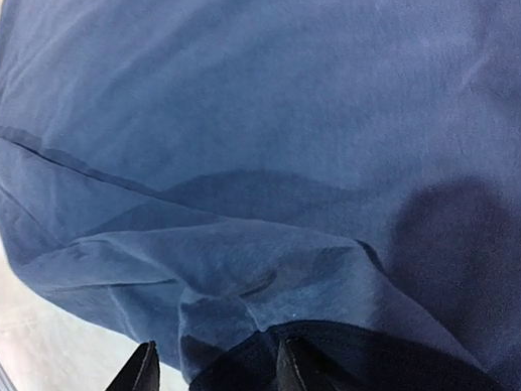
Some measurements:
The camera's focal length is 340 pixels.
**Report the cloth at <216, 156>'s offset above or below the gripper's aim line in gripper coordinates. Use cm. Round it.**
Move the gripper 4 cm up.

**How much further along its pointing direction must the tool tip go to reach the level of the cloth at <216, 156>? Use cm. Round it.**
Still 6 cm.

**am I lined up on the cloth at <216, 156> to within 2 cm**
no

